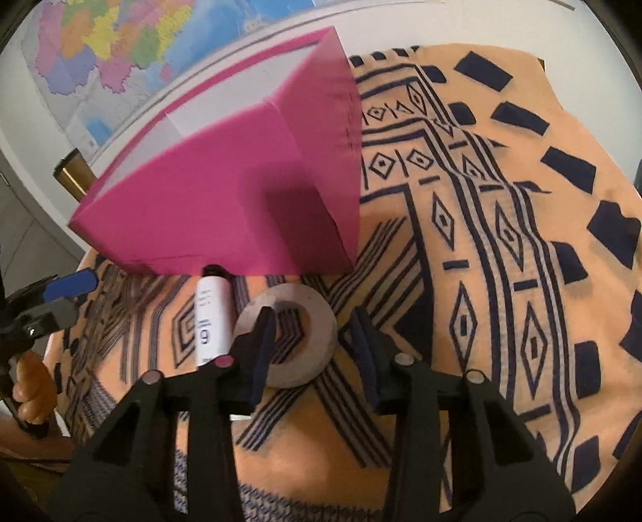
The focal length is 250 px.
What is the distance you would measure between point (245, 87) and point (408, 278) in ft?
0.986

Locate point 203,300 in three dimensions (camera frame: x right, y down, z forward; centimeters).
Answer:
(-6.9, 3.0, 14.5)

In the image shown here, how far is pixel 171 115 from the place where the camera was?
300 mm

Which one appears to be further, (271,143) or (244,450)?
(244,450)

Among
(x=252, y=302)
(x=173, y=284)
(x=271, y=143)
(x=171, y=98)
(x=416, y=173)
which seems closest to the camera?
(x=271, y=143)

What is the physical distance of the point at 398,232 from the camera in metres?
0.147

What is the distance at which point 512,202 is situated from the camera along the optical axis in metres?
0.117

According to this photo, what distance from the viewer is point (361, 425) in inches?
3.60

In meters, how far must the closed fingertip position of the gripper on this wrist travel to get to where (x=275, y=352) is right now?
0.029

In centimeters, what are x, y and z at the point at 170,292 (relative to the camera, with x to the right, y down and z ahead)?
(-12.8, 3.5, 19.5)

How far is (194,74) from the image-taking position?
0.962 ft

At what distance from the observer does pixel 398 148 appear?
19.6cm

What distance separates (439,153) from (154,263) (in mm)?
268

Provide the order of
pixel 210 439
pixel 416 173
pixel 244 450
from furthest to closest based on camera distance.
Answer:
pixel 416 173
pixel 244 450
pixel 210 439

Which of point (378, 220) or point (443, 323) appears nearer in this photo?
point (443, 323)

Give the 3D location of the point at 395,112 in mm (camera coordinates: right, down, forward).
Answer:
(89, -153, 225)

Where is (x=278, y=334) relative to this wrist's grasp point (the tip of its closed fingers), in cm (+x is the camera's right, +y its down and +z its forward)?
(-2.1, 1.0, 0.8)

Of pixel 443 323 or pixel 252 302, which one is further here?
pixel 252 302

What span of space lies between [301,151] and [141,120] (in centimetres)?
52.1

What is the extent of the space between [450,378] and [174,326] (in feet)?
0.617

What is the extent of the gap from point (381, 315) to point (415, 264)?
0.116 feet

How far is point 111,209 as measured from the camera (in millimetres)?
123

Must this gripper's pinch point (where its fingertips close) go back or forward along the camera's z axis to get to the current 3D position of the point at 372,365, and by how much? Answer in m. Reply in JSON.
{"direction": "back", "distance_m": 0.052}

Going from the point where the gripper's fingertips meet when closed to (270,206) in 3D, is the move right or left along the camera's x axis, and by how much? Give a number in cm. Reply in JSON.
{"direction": "left", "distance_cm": 1.9}

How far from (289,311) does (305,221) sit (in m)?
0.060

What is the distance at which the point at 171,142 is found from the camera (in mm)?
317

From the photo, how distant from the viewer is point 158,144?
0.295 m
